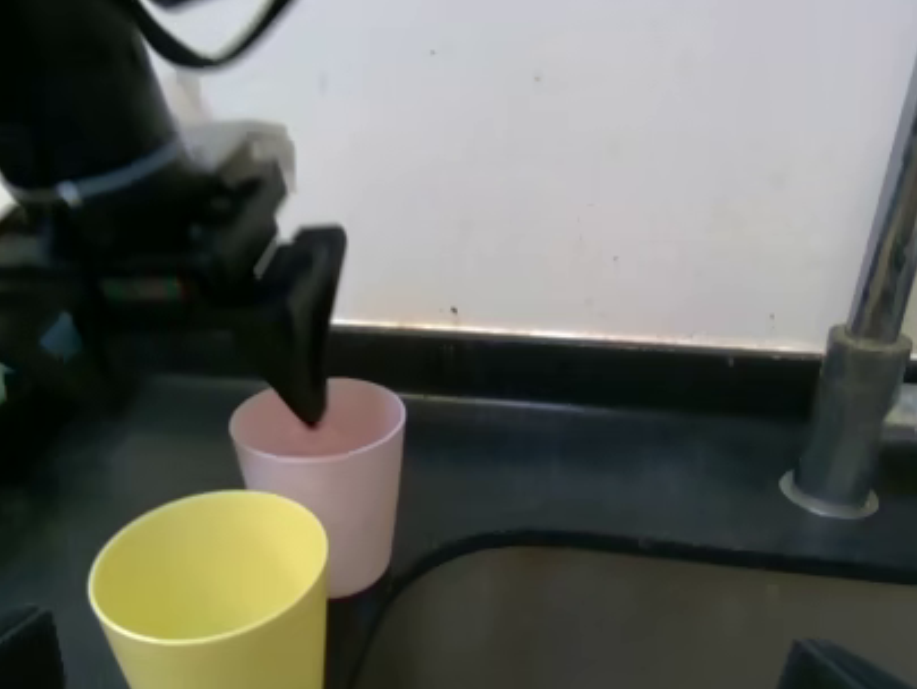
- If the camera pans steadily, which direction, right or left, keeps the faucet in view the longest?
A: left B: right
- B: right
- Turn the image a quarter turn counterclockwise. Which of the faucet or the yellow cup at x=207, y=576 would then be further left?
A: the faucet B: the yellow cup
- A: the faucet
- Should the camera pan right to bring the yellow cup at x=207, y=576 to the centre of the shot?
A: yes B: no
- B: no
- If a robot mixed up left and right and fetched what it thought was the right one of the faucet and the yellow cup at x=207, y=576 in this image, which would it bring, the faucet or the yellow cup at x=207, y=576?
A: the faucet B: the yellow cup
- B: the yellow cup
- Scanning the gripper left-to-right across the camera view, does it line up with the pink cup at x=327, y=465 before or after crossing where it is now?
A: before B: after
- A: before
